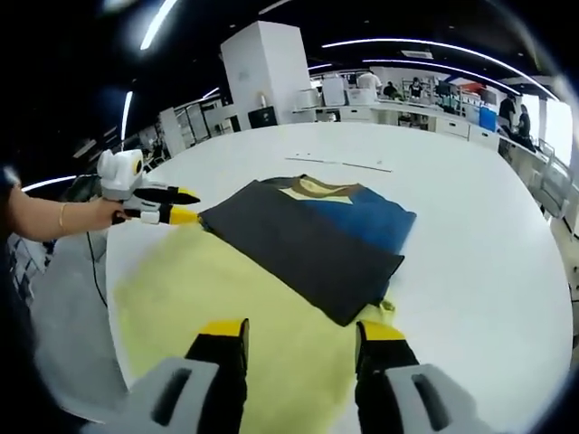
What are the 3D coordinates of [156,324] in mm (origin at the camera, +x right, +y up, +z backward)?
(-173, -113, -166)

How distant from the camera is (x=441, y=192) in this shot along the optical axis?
0.896 feet

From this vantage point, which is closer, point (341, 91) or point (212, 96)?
point (341, 91)

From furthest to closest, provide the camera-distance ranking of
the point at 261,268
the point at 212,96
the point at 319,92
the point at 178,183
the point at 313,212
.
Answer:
the point at 212,96, the point at 319,92, the point at 178,183, the point at 313,212, the point at 261,268

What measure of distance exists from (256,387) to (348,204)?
0.826 feet

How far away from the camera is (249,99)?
240.3cm

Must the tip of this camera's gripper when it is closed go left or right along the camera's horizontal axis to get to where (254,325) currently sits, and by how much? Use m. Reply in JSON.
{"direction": "left", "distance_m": 0.052}

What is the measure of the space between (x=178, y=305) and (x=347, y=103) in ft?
8.31

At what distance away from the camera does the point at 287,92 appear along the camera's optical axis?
7.542 feet

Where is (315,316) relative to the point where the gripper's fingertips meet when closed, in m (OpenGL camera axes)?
(0.004, -0.020, -0.030)

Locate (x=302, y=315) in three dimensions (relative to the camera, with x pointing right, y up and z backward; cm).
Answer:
(0.4, -7.5, -16.2)

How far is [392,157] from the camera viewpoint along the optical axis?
41.4 cm

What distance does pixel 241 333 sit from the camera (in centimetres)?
8.6

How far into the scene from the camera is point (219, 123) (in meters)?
4.69

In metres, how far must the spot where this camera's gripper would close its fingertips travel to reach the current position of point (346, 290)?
0.05

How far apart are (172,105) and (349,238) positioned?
6.50m

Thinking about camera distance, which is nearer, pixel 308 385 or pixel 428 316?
pixel 308 385

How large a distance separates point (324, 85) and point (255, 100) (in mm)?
1112

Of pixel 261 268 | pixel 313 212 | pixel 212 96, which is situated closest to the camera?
pixel 261 268

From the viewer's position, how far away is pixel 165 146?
13.868 ft

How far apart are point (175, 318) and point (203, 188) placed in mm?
380

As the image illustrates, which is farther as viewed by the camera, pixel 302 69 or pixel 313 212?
pixel 302 69

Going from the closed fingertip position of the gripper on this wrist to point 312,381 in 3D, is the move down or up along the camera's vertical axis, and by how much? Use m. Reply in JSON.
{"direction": "down", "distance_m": 0.059}

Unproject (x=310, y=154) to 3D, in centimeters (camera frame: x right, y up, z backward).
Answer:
(3.4, 21.8, -50.6)

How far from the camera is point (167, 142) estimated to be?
13.885 feet

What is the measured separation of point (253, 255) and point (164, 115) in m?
6.33

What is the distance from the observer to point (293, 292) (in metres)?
0.18
